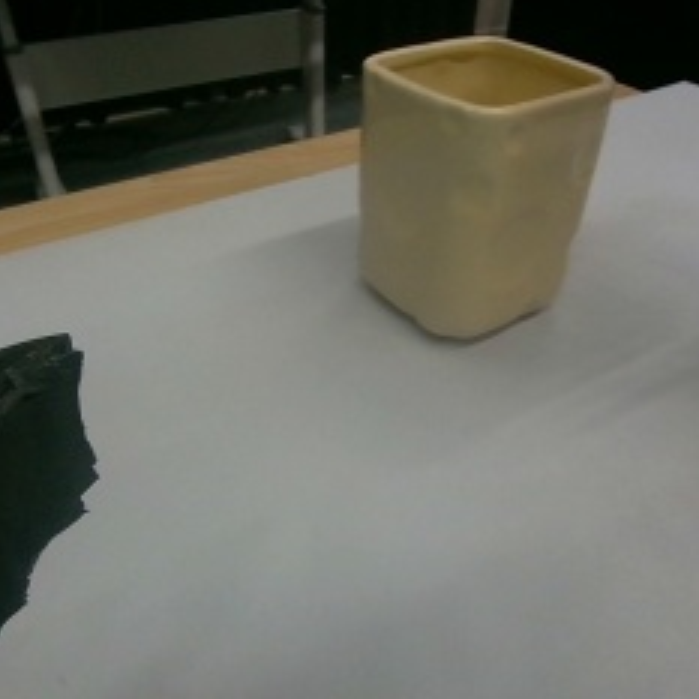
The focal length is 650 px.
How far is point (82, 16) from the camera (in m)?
1.592
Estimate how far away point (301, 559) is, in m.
0.216
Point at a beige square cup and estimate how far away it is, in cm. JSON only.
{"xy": [445, 238], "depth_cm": 26.5}
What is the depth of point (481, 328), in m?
0.294
